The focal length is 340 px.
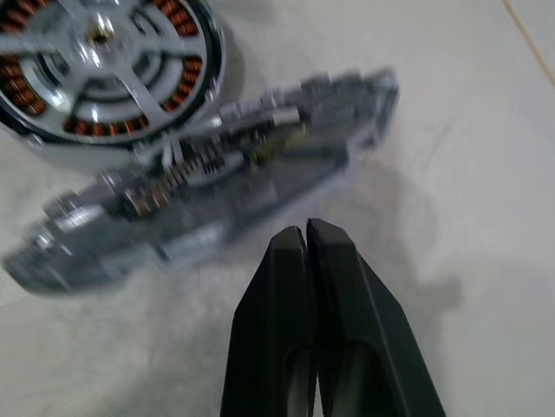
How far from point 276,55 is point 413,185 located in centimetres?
10.0

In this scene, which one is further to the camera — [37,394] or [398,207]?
[398,207]

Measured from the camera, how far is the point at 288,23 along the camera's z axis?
187 millimetres

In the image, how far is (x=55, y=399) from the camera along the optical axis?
0.125 metres

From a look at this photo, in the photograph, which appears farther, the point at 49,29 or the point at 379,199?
the point at 379,199

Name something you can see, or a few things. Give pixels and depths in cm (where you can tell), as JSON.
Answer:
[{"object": "spoked rotor", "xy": [112, 61], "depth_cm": 12.9}, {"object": "lid", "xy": [217, 175]}]

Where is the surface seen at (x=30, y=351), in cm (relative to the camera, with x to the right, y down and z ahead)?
(-9.0, 5.3, 12.6)

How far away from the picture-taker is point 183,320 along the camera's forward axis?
139mm

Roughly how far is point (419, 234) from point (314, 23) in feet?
0.427

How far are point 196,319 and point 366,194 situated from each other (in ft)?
0.327

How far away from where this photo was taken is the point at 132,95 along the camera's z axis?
0.128 m

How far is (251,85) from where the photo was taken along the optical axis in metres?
0.172

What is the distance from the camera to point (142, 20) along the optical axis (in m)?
0.134

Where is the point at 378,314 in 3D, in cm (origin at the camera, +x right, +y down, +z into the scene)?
(1.9, 1.9, 6.2)

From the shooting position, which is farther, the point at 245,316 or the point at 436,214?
the point at 436,214

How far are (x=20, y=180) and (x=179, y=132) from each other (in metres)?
0.065

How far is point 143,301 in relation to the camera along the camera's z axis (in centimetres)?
13.7

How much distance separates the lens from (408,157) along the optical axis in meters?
0.185
